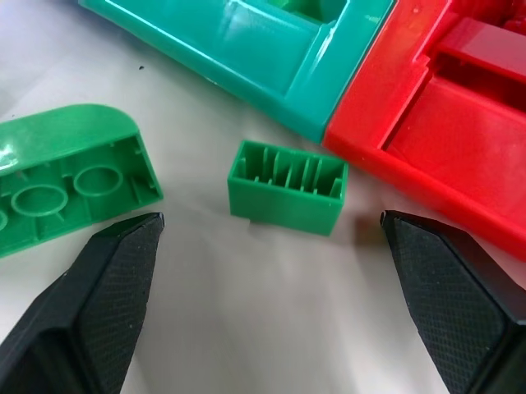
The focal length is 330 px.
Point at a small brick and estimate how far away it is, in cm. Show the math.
Position in the image: (288, 187)
Endpoints: (229, 175), (344, 198)
Span in pixels = √((344 − 229)² + (198 − 175)²) = 117 px
Physical span ≈ 3.1 cm
Distance from the camera = focal length × physical span / span in pixels = 330 × 3.1 / 117 = 8.7 cm
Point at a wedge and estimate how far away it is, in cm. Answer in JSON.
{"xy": [70, 176], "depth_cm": 8.8}
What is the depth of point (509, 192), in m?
0.072
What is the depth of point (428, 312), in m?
0.075
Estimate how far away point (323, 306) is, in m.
0.090
